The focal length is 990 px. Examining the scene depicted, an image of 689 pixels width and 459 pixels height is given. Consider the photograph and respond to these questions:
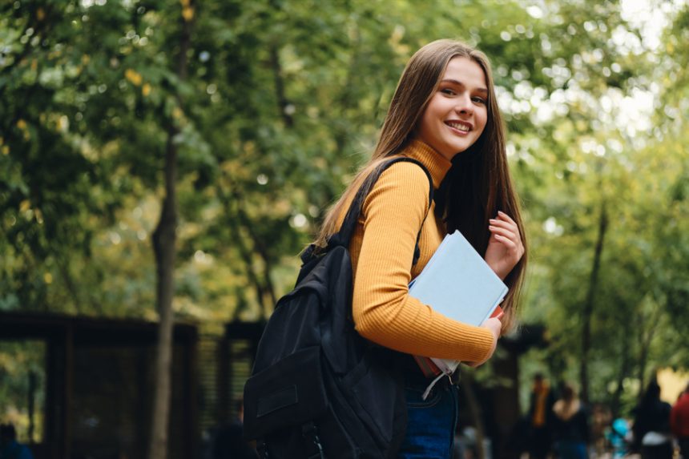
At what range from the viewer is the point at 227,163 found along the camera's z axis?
15.9m

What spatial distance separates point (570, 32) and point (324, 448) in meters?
11.8

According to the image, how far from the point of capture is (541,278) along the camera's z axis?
2377 cm

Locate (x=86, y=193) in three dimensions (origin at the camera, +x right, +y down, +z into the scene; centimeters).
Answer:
(-336, -47, 1290)

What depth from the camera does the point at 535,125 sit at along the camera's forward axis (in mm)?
13656

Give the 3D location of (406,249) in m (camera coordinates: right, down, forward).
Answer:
(0.14, 0.05, 2.23)

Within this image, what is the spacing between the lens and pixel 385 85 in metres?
13.5

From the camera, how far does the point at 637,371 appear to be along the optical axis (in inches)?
1174

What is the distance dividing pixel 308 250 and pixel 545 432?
14.8 m

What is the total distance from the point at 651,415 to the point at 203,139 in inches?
282

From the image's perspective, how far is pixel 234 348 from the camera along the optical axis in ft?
65.9

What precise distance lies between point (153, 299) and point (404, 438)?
936 inches

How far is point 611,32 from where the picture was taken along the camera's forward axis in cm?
1289

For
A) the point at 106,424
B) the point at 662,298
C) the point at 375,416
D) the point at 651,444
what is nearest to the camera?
the point at 375,416

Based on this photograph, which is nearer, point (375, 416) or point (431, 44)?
point (375, 416)

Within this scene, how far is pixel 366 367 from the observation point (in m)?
2.20

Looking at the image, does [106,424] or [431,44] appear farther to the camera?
[106,424]

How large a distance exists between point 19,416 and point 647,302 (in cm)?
1559

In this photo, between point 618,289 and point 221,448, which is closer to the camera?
point 221,448

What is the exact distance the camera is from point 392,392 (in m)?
2.21

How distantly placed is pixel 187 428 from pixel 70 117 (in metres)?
6.58

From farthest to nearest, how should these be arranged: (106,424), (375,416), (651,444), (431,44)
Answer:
1. (106,424)
2. (651,444)
3. (431,44)
4. (375,416)

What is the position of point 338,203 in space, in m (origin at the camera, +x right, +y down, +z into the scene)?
(-0.01, -0.07, 2.46)
